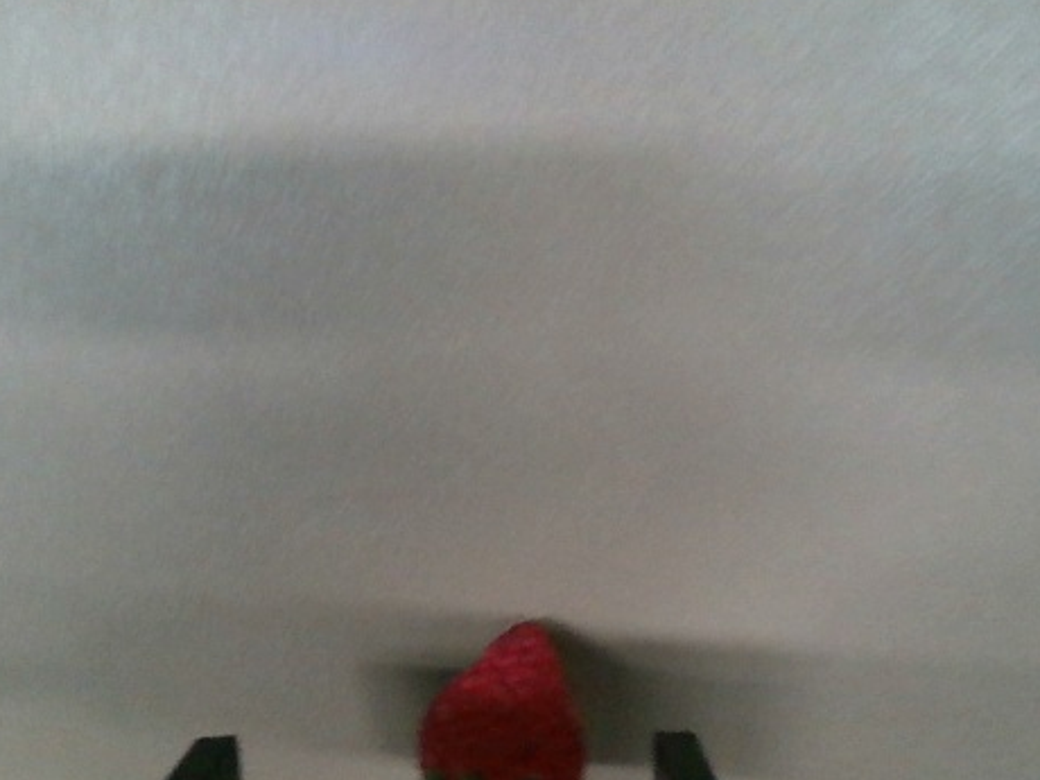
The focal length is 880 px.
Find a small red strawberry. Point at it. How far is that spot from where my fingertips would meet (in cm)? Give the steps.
Where the fingertips would meet: at (447, 762), depth ≈ 16.4 cm
Small red strawberry: at (503, 747), depth ≈ 15.3 cm
Forward = object depth − fingertip depth = 15.3 − 16.4 = -1.1 cm
Right of the fingertips ≈ 1.0 cm
Down from the fingertips ≈ -0.7 cm
Distance = √(forward² + right² + down²) = √((-1.1)² + 1.0² + (-0.7)²) = 1.6 cm
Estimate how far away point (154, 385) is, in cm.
16.3
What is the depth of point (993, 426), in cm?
13.8
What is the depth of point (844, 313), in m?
0.137
